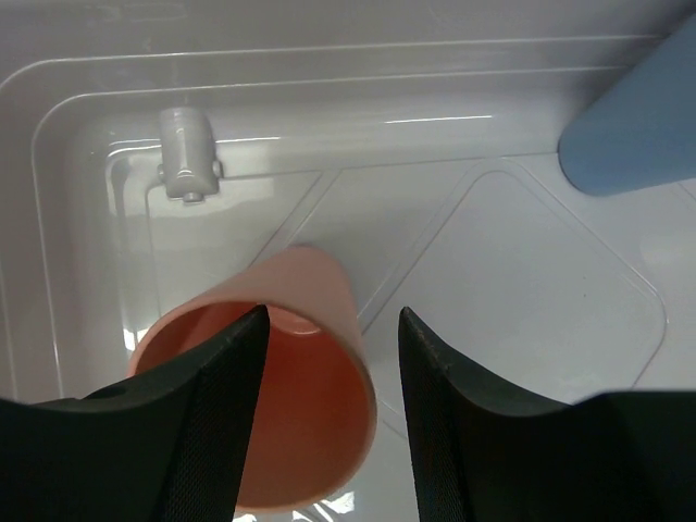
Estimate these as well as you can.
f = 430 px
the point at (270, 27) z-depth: 0.193 m
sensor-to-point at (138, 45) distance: 0.192 m
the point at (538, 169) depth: 0.303 m
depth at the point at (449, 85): 0.265 m
